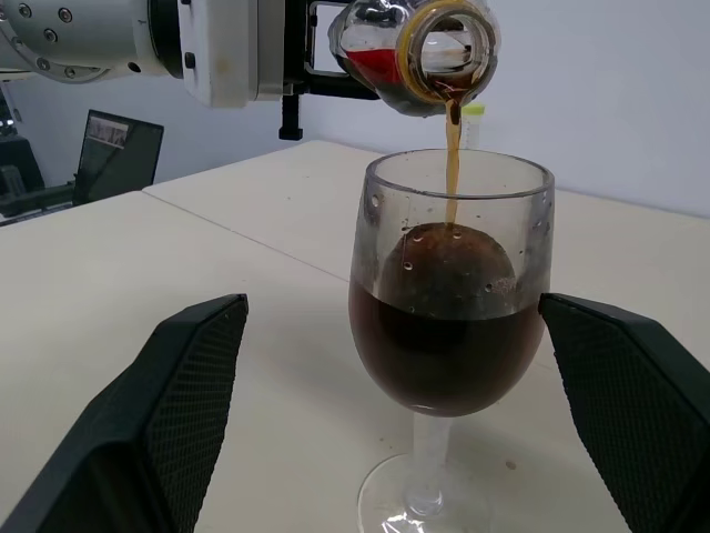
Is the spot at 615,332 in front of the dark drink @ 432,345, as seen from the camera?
Yes.
